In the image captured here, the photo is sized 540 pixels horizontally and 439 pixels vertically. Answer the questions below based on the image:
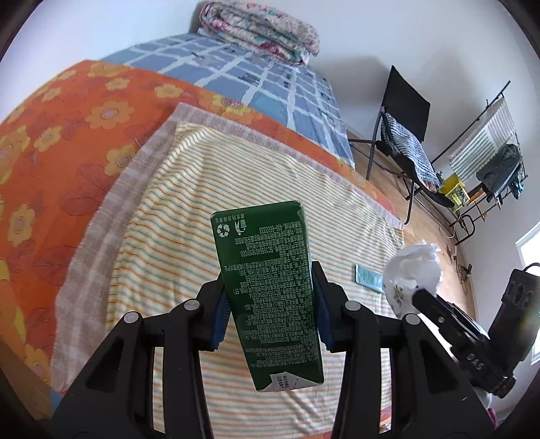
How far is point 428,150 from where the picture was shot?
1.58 metres

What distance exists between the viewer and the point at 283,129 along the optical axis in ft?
1.60

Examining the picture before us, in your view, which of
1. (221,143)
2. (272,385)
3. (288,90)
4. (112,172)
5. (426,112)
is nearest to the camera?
(272,385)

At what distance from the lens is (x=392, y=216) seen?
20.45 inches

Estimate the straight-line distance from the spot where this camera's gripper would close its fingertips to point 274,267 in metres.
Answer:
0.04

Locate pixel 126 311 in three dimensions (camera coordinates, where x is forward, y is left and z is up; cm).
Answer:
(15.2, 14.3, -9.7)

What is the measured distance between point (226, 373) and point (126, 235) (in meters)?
0.19

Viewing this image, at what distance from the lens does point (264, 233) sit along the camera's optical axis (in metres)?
0.09

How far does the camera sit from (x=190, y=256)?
0.22 meters

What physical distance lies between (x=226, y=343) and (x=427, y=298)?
20.5 centimetres

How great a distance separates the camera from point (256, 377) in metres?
0.09

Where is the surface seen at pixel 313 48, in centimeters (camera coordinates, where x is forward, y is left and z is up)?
(87.7, -23.6, 92.4)

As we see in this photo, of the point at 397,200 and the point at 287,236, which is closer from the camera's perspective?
the point at 287,236

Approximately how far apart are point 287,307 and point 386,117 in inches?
55.78

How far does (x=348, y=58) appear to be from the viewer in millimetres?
1197

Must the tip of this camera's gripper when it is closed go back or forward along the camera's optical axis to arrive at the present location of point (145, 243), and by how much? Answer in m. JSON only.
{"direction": "forward", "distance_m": 0.068}

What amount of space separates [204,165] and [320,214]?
8.34 inches

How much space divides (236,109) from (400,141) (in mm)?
1042

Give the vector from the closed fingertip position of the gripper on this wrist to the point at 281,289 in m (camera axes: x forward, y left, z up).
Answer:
(-0.041, -0.005, 0.000)

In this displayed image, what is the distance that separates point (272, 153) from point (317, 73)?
4.620ft

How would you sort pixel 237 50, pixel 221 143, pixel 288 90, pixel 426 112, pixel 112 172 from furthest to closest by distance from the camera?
pixel 426 112, pixel 237 50, pixel 288 90, pixel 221 143, pixel 112 172

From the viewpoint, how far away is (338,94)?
1.45 meters

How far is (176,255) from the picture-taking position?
0.696ft

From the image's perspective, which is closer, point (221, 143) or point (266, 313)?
point (266, 313)

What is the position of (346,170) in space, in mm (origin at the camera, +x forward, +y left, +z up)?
(548, -212, 122)

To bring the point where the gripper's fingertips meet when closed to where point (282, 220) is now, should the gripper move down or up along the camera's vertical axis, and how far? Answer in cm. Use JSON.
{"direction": "up", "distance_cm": 3.2}

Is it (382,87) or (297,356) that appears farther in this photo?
(382,87)
